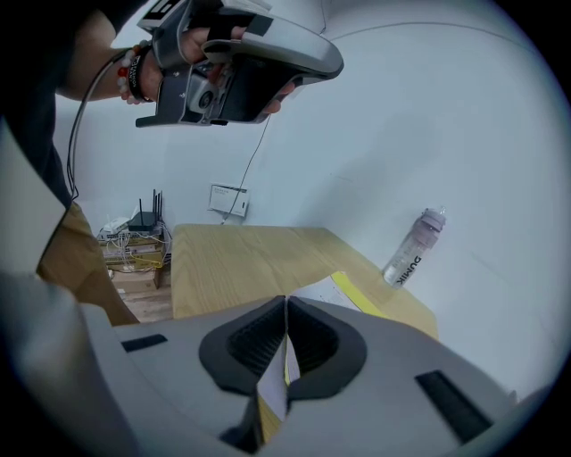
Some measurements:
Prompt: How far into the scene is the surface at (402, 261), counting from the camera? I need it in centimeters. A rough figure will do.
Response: Roughly 36 cm from the viewpoint.

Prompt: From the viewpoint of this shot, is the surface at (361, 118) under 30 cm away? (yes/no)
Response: No.

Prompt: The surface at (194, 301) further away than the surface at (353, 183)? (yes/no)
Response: No.

